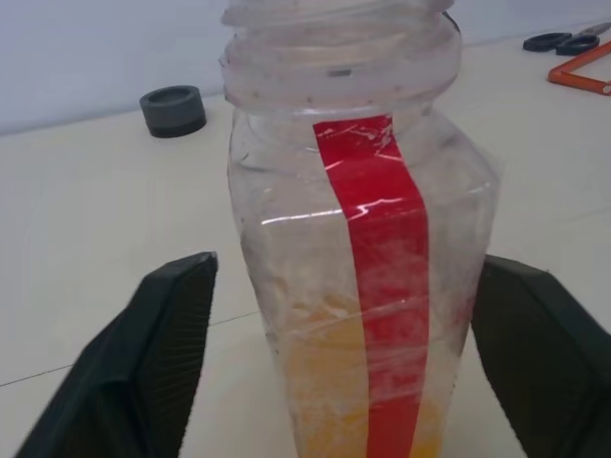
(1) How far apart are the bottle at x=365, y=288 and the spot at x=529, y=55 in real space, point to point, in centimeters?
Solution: 56.3 cm
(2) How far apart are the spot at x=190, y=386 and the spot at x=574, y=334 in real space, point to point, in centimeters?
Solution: 6.9 cm
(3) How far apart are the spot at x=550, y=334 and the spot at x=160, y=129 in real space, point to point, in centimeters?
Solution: 40.8 cm
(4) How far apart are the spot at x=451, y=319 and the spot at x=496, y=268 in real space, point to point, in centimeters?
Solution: 1.4 cm
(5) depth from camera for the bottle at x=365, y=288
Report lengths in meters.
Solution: 0.067 m
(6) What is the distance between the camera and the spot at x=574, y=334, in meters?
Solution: 0.063 m
